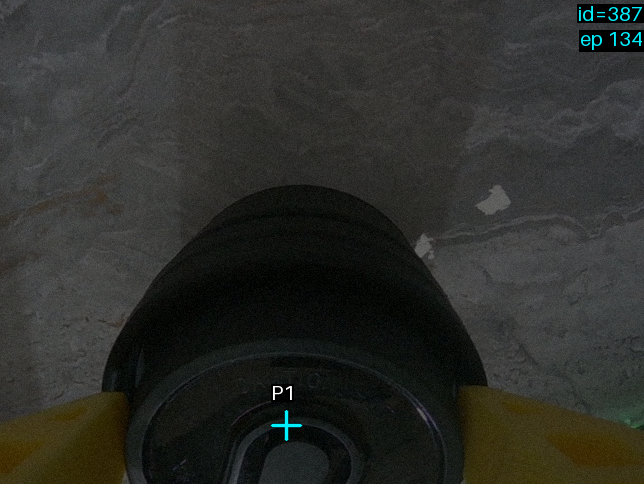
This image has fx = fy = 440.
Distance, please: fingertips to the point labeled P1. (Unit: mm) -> 11 millimetres
